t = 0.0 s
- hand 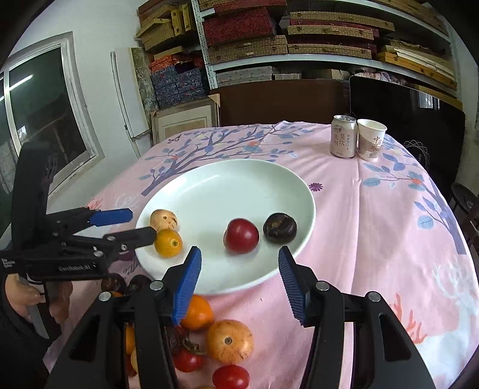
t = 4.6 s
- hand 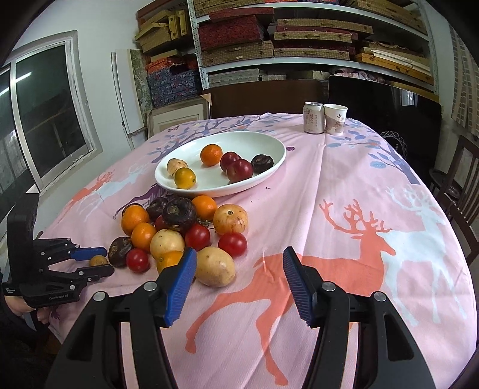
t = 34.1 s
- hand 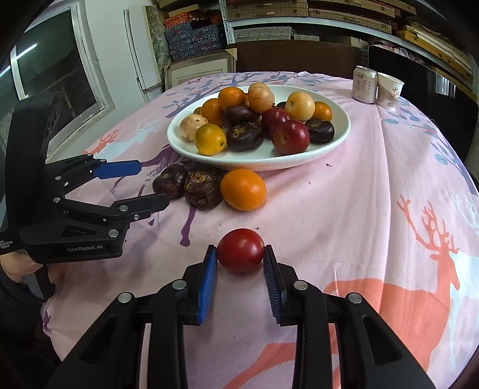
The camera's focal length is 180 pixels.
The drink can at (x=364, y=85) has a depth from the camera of 11.4 in.
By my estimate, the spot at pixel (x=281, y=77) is 18.1 in from the camera.
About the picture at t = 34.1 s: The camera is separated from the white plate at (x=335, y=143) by 6.2 in.
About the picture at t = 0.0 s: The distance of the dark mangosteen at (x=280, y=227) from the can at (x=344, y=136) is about 11.1 in.
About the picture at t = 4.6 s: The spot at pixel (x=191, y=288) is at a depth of 6.7 in.
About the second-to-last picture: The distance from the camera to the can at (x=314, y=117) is 17.8 in.
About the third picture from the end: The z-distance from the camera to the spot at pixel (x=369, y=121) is 12.8 in.
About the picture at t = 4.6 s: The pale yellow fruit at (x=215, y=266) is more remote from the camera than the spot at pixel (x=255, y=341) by 1.4 in.
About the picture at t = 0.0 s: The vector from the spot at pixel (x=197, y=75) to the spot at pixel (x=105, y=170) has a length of 39.9 in.
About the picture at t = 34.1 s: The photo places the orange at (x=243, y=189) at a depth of 5.8 in.
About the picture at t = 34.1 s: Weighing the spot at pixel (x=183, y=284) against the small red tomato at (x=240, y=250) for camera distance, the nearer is the spot at pixel (x=183, y=284).
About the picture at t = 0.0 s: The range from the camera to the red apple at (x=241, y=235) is 7.8 in.
